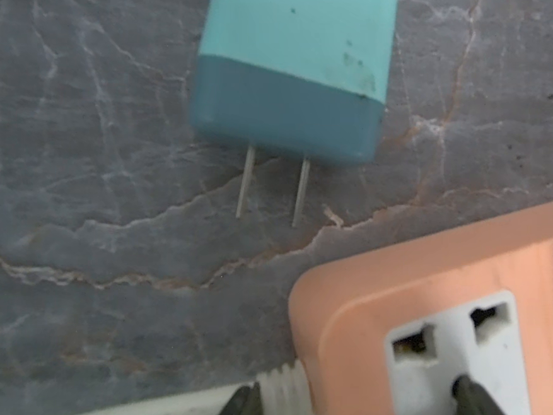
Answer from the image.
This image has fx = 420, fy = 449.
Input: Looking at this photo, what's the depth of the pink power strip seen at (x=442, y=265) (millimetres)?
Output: 94
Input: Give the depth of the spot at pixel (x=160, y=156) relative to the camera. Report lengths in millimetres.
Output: 111
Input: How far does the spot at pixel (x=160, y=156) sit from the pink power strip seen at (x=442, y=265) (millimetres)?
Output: 72
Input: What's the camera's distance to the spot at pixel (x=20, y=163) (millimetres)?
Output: 107
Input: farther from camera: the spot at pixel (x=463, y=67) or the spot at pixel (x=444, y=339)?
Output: spot at pixel (x=463, y=67)
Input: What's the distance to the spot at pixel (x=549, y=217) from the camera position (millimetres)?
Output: 109
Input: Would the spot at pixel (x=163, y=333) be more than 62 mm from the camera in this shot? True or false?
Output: True.
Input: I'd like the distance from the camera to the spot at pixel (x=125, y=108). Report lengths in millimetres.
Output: 109
